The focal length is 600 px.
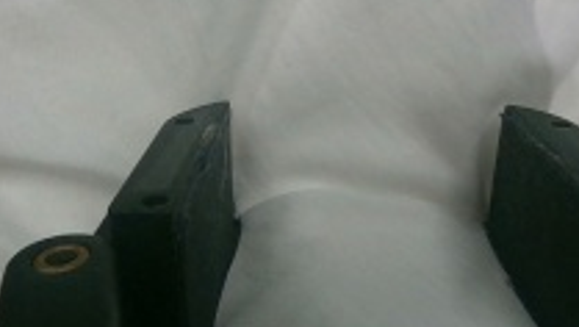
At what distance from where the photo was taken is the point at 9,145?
0.459ft

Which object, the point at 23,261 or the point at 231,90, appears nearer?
the point at 23,261

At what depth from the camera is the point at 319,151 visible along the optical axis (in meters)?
0.136

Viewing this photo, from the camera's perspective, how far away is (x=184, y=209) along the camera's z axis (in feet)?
0.261

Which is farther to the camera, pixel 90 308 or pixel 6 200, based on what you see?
pixel 6 200

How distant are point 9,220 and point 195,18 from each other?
6.5 cm

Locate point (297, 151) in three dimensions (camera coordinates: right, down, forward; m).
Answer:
(0.002, -0.003, 0.137)

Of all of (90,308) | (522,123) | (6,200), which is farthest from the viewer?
(6,200)

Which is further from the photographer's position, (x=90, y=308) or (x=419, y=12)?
(x=419, y=12)

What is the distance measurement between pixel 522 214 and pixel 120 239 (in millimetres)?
62

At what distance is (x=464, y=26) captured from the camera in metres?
0.135

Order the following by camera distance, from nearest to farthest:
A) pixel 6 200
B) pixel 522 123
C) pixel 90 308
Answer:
1. pixel 90 308
2. pixel 522 123
3. pixel 6 200

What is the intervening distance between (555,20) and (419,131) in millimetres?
59

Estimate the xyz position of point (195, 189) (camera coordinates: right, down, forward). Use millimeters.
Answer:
(-13, 4, 85)

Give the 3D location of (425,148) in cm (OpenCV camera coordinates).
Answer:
(3.0, -0.3, 13.3)

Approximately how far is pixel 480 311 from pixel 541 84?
0.232 feet

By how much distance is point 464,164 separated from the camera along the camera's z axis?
131 millimetres

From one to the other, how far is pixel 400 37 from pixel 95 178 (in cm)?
7.7

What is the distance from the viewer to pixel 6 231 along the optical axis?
12.8cm

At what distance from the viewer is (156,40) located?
155 millimetres

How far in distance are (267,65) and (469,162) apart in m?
0.050

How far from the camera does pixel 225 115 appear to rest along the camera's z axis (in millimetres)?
115

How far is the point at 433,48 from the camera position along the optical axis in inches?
5.31
